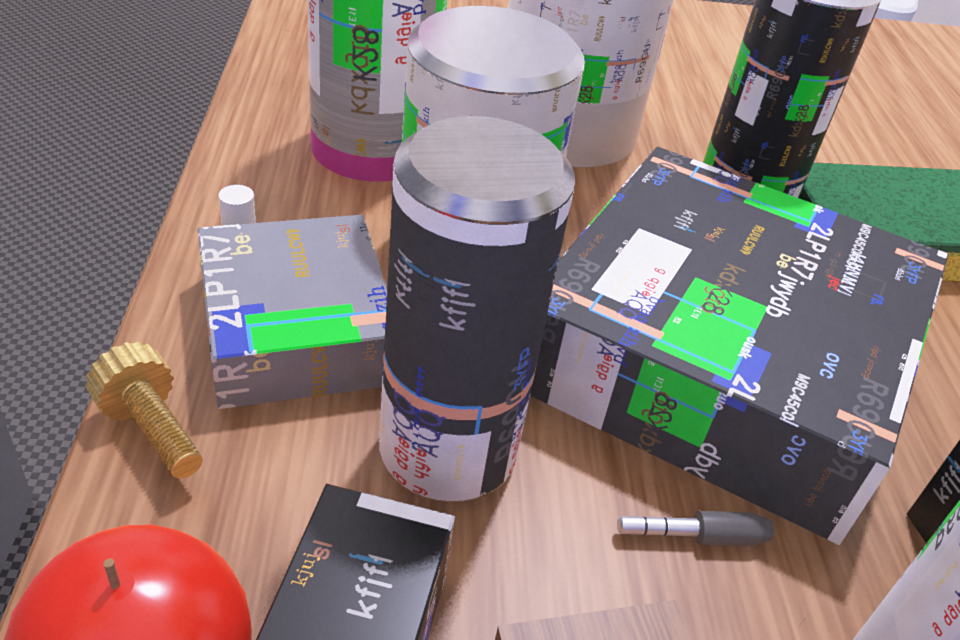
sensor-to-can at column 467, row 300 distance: 26.2 centimetres.
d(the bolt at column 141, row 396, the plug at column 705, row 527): 21.0 centimetres.
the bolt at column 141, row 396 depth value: 32.8 centimetres.
